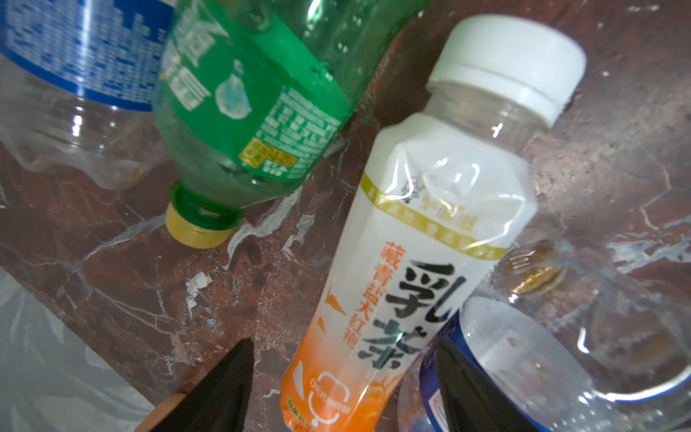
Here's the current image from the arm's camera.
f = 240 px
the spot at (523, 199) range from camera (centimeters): 7
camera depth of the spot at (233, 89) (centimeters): 6
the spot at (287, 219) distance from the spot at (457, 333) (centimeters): 10
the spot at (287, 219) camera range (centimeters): 15
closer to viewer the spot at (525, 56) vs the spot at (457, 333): spot at (525, 56)
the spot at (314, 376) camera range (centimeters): 12
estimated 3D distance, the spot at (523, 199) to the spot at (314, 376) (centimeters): 11
